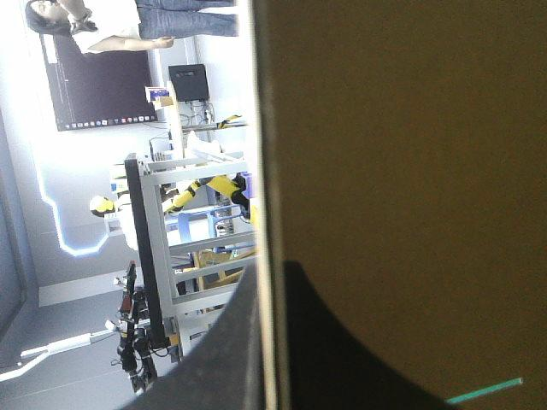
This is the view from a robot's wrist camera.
1. How far is the spot at [141, 69] from me, looking through this camera? Use feet.
about 17.7 ft
2. How far is the spot at [102, 229] from me, looking through this camera? Use feet.
about 18.1 ft
3. How far is the spot at [385, 384] from me, looking through this camera? Use feet.
about 0.2 ft
4. How far is the spot at [192, 302] from me, looking through this camera? Use feet.
about 8.0 ft
5. How far is the spot at [99, 190] from me, looking through this camera? Use feet.
about 17.8 ft
6. How far is the spot at [89, 101] from me, looking through this camera? Use feet.
about 17.3 ft
7. Calculate the distance from the spot at [385, 384] to the spot at [89, 101]. Use feet.
about 19.0 ft
8. Straight-line distance, the spot at [102, 229] to the spot at [141, 69]? Use feet.
about 6.9 ft
